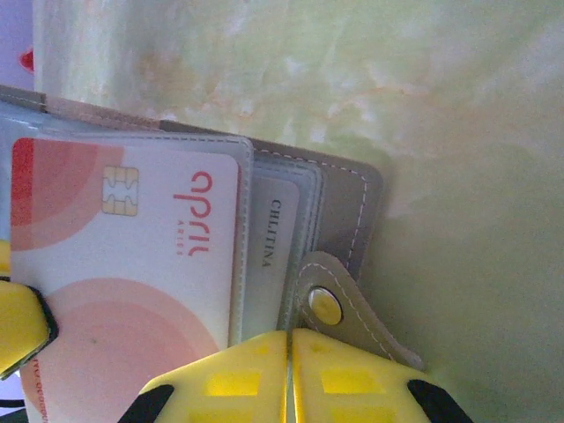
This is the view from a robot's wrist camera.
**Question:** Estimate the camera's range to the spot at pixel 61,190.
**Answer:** Along the camera's viewing axis, the spot at pixel 61,190 is 8.0 centimetres out.

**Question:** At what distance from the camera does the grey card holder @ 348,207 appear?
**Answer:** From the lens, the grey card holder @ 348,207 is about 8.5 centimetres away.

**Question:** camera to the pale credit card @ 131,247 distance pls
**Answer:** The distance between the lens and the pale credit card @ 131,247 is 8.1 centimetres.

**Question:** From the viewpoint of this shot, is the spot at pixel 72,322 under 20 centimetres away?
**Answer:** yes

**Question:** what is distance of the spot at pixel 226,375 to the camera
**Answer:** The camera sees the spot at pixel 226,375 at a depth of 7.0 centimetres.

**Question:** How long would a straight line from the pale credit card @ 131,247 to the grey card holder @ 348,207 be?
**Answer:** The vector from the pale credit card @ 131,247 to the grey card holder @ 348,207 has a length of 5.3 centimetres.

